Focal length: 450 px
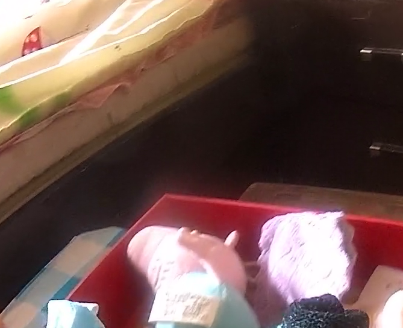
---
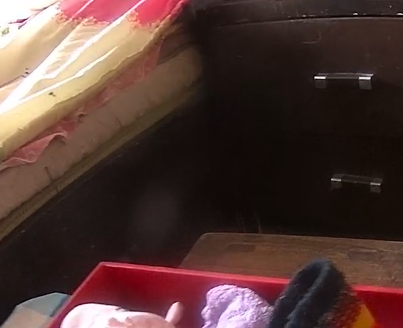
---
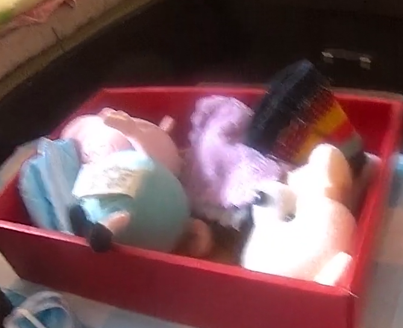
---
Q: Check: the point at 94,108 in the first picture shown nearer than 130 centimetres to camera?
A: yes
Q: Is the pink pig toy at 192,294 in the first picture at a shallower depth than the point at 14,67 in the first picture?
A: yes
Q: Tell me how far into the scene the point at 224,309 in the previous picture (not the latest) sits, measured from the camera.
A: about 31.3 centimetres
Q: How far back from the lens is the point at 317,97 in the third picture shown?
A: about 29.1 centimetres
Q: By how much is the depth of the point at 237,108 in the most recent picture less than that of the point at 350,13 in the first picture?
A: 33.9 centimetres
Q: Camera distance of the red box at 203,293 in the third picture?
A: about 24.0 centimetres
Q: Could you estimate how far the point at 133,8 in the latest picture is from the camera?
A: about 72.7 centimetres
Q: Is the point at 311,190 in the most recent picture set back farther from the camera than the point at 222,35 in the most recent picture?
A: no
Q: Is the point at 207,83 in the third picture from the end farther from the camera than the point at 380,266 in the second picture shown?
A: yes
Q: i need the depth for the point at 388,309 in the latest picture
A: about 24.6 centimetres
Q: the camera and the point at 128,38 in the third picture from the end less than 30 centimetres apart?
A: no
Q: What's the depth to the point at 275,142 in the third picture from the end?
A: about 93.5 centimetres
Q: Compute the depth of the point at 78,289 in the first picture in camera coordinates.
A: about 34.9 centimetres
